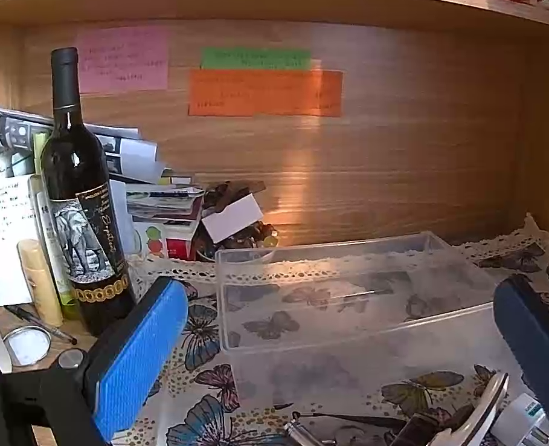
How far does the spot at column 253, row 353 lie from the point of view of this shot? I need it in centimetres. Format: JSON
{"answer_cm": 25.1}
How far does the spot at column 274, row 307 lie from the point of view of this shot? I need it in centimetres. Format: JSON
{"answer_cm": 41.3}
How far does the spot at column 154, row 315 lie from the point of view of this shot? I need it in centimetres. Format: JSON
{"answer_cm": 9.8}
